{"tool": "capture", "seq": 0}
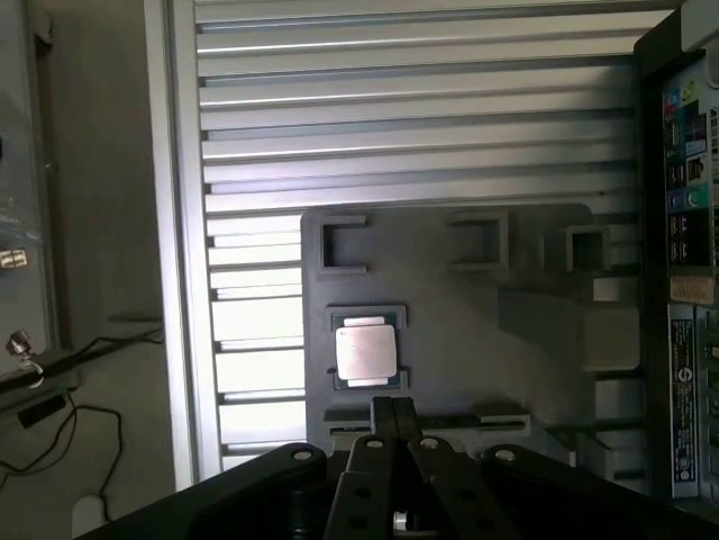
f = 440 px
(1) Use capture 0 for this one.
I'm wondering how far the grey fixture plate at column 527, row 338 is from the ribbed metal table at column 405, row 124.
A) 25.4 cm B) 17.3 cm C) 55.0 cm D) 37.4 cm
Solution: B) 17.3 cm
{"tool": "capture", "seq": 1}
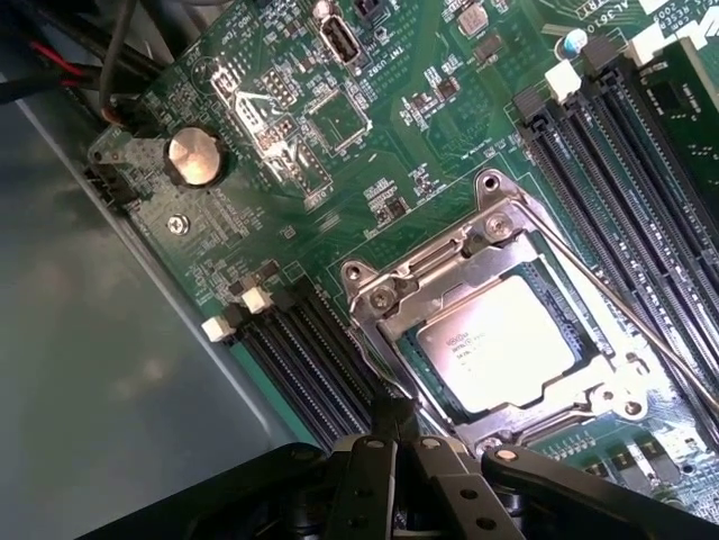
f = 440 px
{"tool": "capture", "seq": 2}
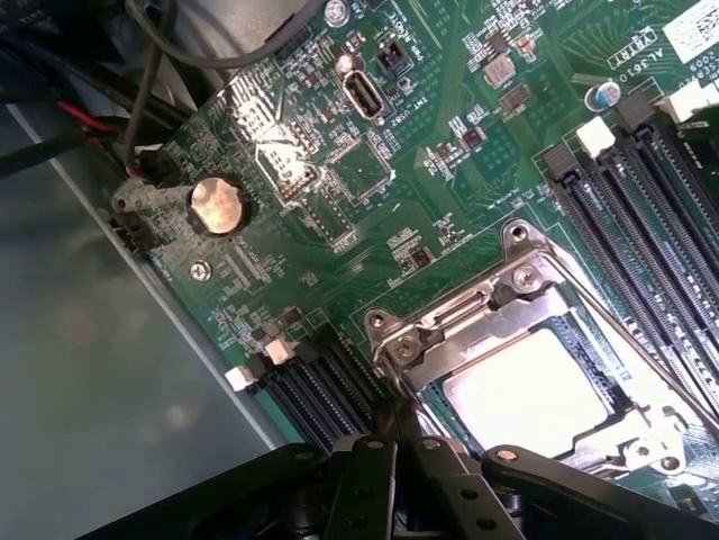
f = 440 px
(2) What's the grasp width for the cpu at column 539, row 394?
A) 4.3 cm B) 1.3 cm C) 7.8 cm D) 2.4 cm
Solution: A) 4.3 cm
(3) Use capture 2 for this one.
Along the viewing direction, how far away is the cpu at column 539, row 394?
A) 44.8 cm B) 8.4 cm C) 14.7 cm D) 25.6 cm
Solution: C) 14.7 cm
